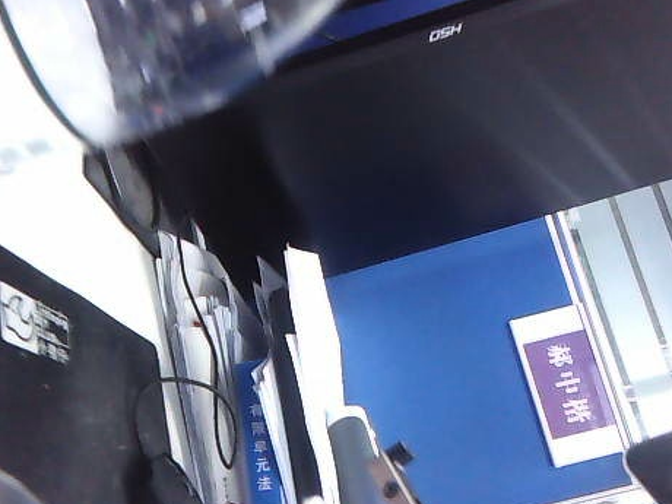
* **point (117, 449) distance from viewpoint:** 42.9 cm.
* **lens-to-point (596, 19) distance:** 55.7 cm.
* **point (117, 409) vs point (605, 164) farther:** Point (605, 164).
* **range point (51, 336) to point (605, 164):** 59.2 cm.
